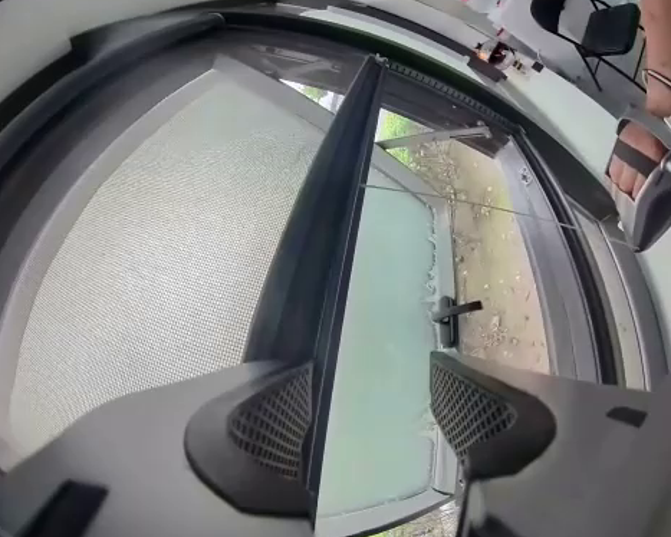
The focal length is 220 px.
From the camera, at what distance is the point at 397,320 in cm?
42.8

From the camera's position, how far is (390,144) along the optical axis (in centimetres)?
51.3

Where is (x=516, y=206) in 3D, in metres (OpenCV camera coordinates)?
(0.408, -0.140, 0.376)

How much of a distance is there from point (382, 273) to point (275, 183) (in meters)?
0.28

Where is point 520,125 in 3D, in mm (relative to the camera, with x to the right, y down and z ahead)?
(460, -365, 359)

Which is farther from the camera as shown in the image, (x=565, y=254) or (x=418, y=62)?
(x=418, y=62)

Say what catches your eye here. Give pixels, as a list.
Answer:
- mesh covering [132,273]

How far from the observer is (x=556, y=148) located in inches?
14.49

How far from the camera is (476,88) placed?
335 millimetres

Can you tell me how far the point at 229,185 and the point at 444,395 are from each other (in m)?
0.40

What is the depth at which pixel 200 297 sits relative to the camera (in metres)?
0.28

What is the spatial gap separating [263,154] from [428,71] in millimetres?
401

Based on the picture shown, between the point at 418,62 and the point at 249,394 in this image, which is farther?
the point at 418,62

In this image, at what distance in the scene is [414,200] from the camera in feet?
1.98

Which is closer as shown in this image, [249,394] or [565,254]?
[249,394]

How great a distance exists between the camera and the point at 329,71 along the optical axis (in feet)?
1.26

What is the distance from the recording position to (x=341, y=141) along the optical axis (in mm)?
154

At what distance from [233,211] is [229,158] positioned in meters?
0.11
